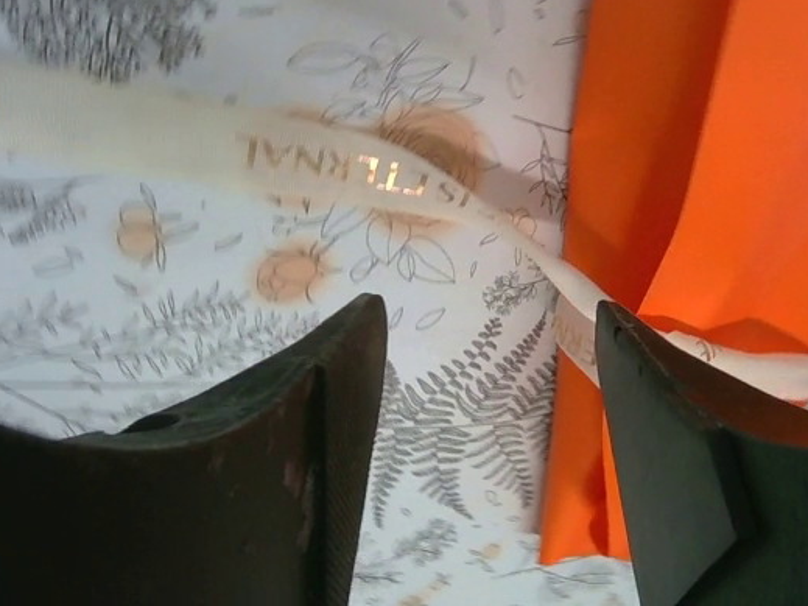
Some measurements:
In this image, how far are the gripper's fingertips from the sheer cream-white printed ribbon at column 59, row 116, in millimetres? 124 millimetres
